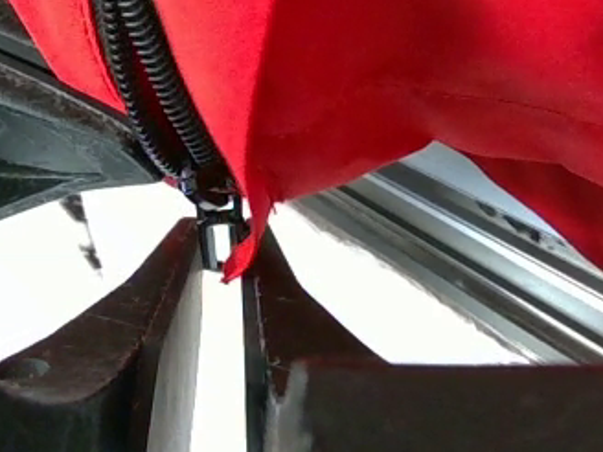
1. Let me know the depth of the spot at pixel (390, 298).
a) 21.9 in
b) 8.3 in
c) 13.5 in
d) 35.6 in
b
2. Please report the distance between the lens and the spot at pixel (98, 364).
a) 6.5 in
b) 3.0 in
b
3. The spot at pixel (357, 313) closer than the spot at pixel (56, 33)?
a) No
b) Yes
a
4. what is distance of the spot at pixel (188, 32) to the camera
a) 3.6 in
b) 6.4 in
a
5. Checking: how far is the spot at pixel (146, 232) from my camera right now?
a) 14.1 in
b) 30.5 in
a
